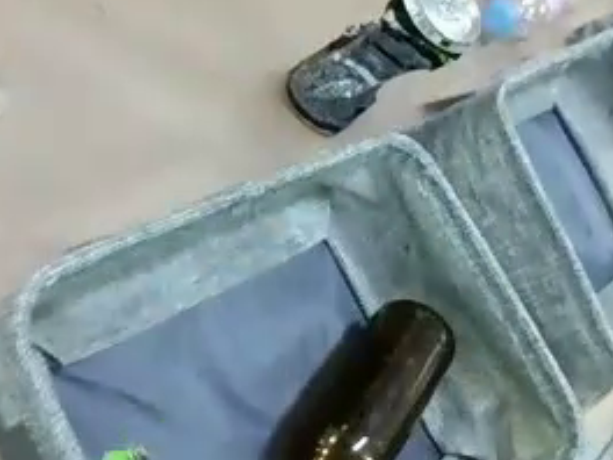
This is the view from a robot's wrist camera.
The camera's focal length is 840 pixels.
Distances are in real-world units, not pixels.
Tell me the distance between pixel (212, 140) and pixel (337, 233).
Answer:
Roughly 97mm
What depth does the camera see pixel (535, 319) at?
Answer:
Roughly 528mm
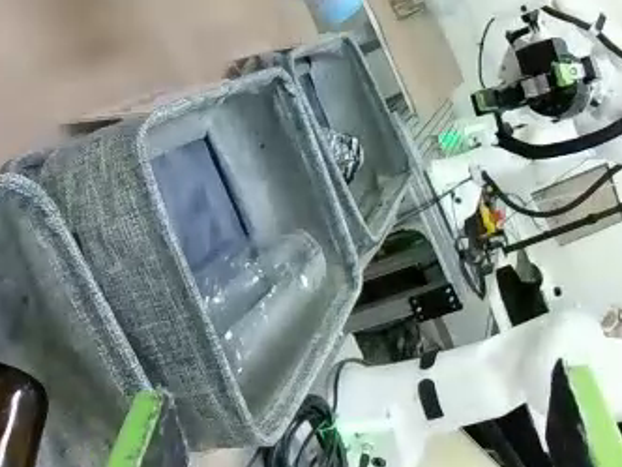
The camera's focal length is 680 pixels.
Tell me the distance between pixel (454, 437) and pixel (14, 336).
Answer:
Roughly 976mm
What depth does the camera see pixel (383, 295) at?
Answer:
Roughly 2216mm
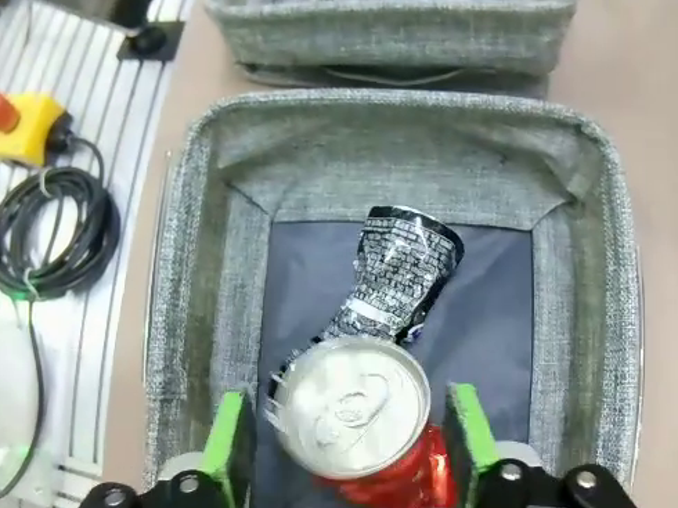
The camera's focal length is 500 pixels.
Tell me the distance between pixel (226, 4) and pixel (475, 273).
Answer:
Roughly 217mm
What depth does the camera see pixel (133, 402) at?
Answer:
Roughly 290mm
